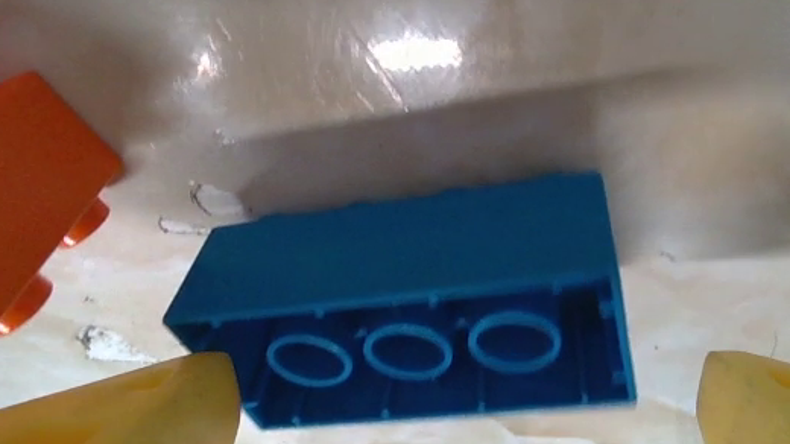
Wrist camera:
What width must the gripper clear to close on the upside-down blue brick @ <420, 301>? 35 millimeters
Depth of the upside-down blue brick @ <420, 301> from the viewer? 86 millimeters
